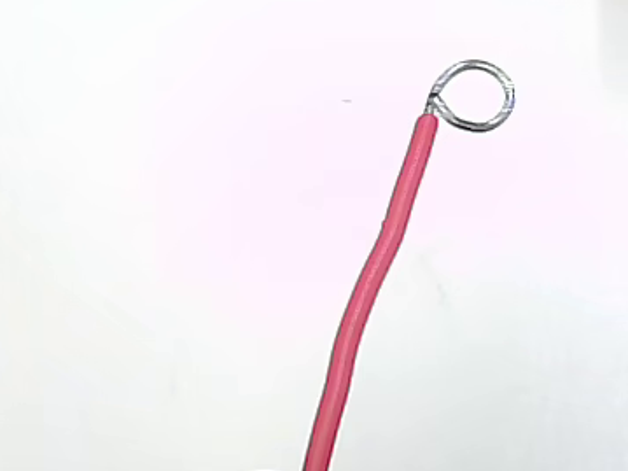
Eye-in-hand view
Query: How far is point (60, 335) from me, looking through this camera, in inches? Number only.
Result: 10.4
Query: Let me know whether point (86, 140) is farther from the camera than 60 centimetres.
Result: no
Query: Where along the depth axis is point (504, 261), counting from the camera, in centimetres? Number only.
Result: 25.9
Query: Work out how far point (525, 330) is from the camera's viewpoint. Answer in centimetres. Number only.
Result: 25.1
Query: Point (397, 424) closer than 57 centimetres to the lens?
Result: yes
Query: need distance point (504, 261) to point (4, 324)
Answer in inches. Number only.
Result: 4.5
